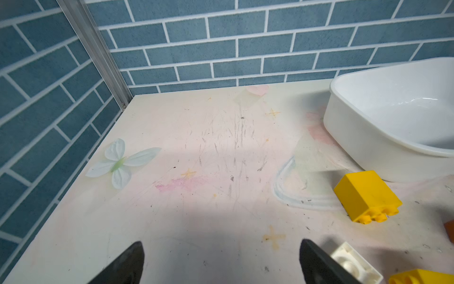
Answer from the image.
If this photo were mirrored left to right, would the white tub @ <388, 118> end up on the right half?
=> no
In the camera's view, shifting the gripper which way, right or left, would narrow the sideways gap to the yellow brick @ <369, 201>?
=> right
